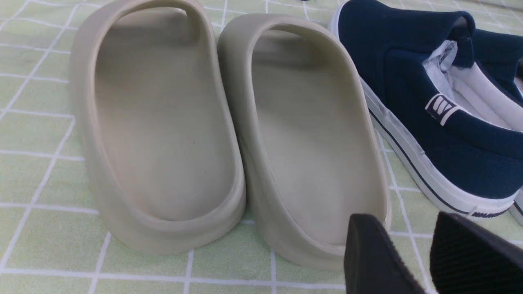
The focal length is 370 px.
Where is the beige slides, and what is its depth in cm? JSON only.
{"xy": [229, 122], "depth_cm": 23.4}
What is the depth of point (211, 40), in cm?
25.5
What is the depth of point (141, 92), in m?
0.274
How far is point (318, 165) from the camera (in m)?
0.249
